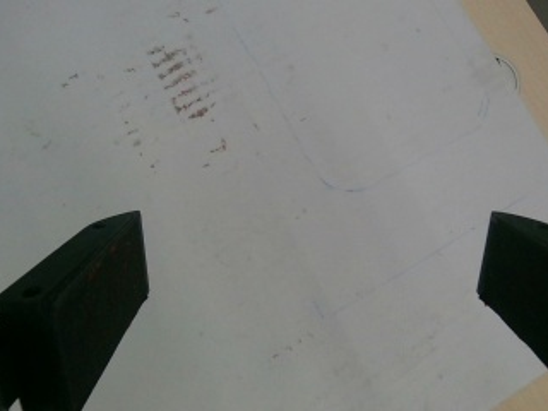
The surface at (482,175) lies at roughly 0.32 m from the camera.
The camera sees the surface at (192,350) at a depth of 0.27 m.
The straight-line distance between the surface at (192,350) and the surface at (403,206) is 0.20 m.
